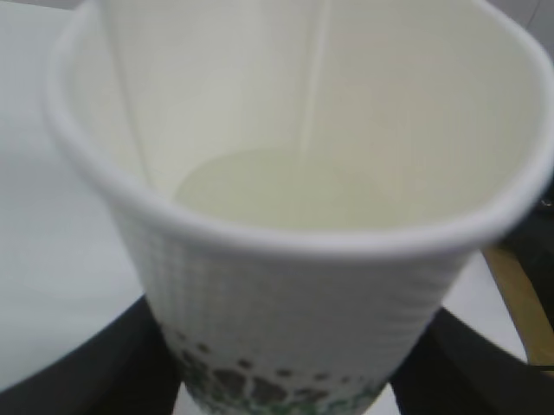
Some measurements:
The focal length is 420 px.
Prompt: Are the camera and the point at (524, 288) separated by more than 16in? (Y/N)
Response: N

Prompt: How far into the scene is the point at (9, 149), counting from the camera? A rough figure will do. Use a full sentence.
Response: Along the camera's viewing axis, the point at (9, 149) is 12in out.

Prompt: Compute the depth of the point at (144, 384) in camera coordinates. A rough figure will do. Tell me briefly.
Response: The point at (144, 384) lies at roughly 3in from the camera.

Prompt: which is nearer, the point at (50, 392) or the point at (509, 303)
Use a full sentence.
Response: Comparing the point at (50, 392) and the point at (509, 303), the smaller distance from the camera belongs to the point at (50, 392).

Prompt: I'm trying to figure out if the point at (546, 325) or the point at (93, 357) is closer to the camera. Which? Use a full sentence.
Response: Of the point at (546, 325) and the point at (93, 357), the one in front from the camera's view is the point at (93, 357).

Prompt: What distance separates the point at (9, 149) from the point at (524, 288)? A rough figure will do. Use a full sentence.
Response: A straight line from the point at (9, 149) to the point at (524, 288) would be 14in long.

Prompt: what's the real distance the point at (546, 325) to the point at (50, 392)
A rough figure will do. Use a full sentence.
Response: A string stretched from the point at (546, 325) to the point at (50, 392) would measure 10in.

